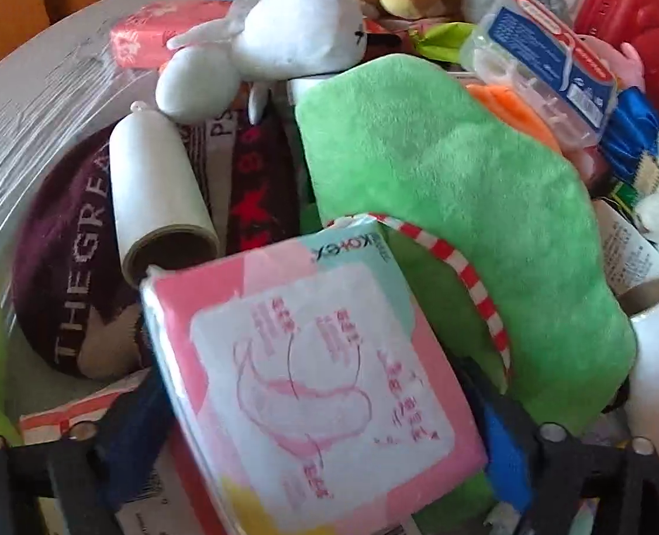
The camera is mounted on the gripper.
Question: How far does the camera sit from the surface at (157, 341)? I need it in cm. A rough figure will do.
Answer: Roughly 8 cm.

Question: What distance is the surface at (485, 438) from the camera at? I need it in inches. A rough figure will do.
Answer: Roughly 3 in.

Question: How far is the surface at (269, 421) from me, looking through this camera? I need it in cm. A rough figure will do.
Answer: Roughly 7 cm.

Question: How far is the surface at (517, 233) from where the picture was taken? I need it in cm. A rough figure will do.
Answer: Roughly 11 cm.

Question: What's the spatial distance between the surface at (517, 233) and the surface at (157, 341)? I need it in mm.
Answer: Roughly 117 mm.

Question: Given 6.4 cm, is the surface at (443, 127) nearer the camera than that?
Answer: No.

